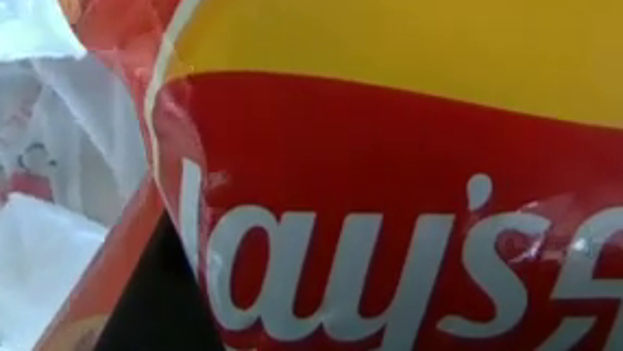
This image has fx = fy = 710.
Tell me the distance from the viewpoint to point column 9, row 288.

0.377 meters

need distance point column 99, row 168 to point column 9, row 288

0.078 meters

For this image, determine the depth of point column 114, row 173.

0.408 meters

How far does point column 27, row 210 lie from the point of view of this shot?

0.399 meters

Please report the distance between the lens and point column 99, row 168.

0.413 meters

Tell me if point column 92, row 103 is nearer to the camera than 0.2 meters.

No

